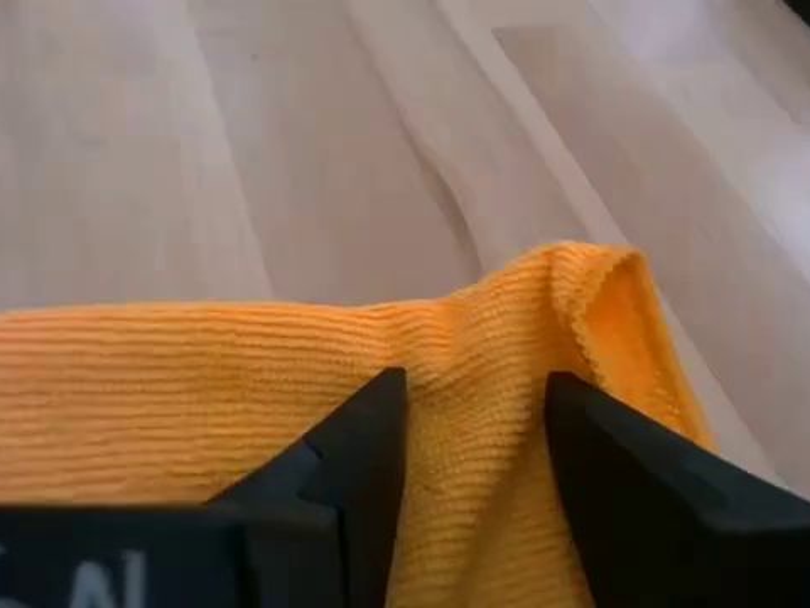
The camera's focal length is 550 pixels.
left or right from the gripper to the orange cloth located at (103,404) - Left
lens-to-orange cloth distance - 99 millimetres
